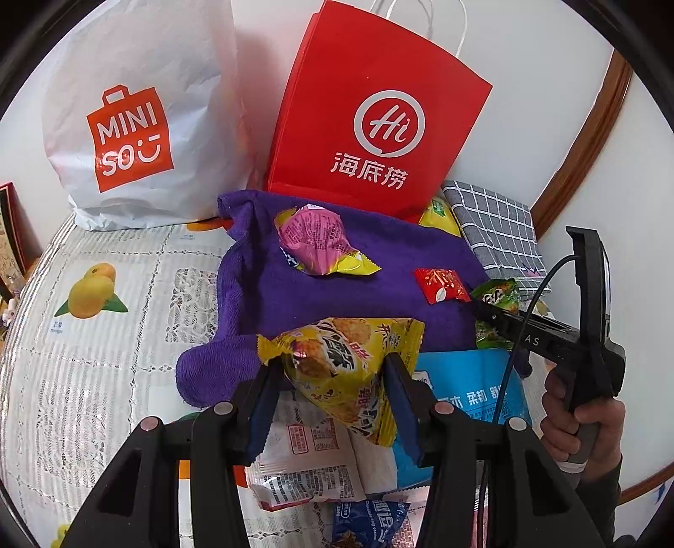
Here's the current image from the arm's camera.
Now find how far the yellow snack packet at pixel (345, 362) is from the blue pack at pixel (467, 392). 0.111 m
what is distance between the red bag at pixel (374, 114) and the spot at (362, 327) 0.231 m
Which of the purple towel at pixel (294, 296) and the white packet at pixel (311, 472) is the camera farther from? the purple towel
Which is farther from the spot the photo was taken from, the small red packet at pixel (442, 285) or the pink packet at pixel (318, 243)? the small red packet
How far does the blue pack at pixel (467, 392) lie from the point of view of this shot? 0.151 m
